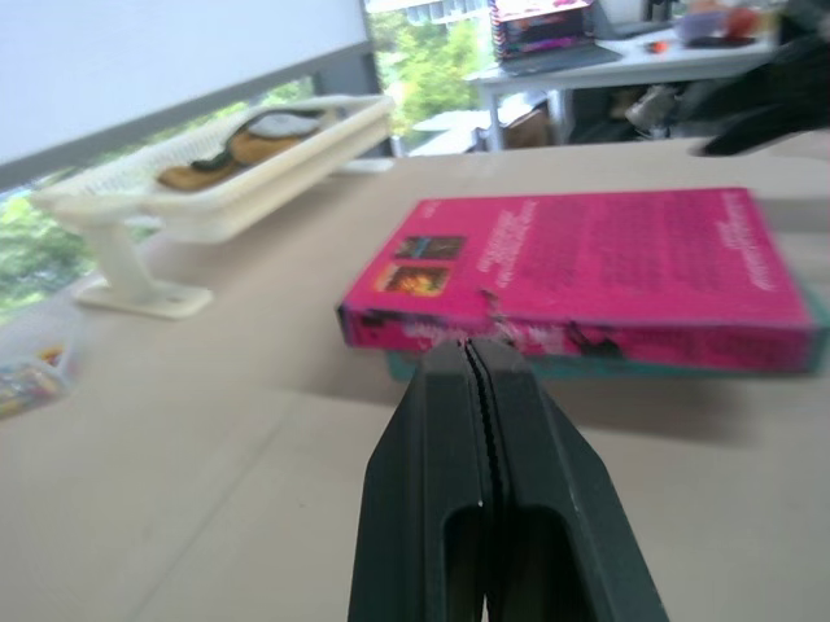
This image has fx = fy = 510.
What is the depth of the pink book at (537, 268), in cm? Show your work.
True size ≈ 22.6 cm
Opposite edges: (371, 260), (795, 282)
Size in pixels = √((795 − 371)² + (282 − 260)²) = 425 px
Distance from the camera = focal length × true size ÷ size in pixels = 510 × 22.6 ÷ 425 = 27.1 cm
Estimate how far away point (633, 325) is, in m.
0.231
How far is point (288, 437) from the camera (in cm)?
30.0
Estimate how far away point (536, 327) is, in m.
0.250
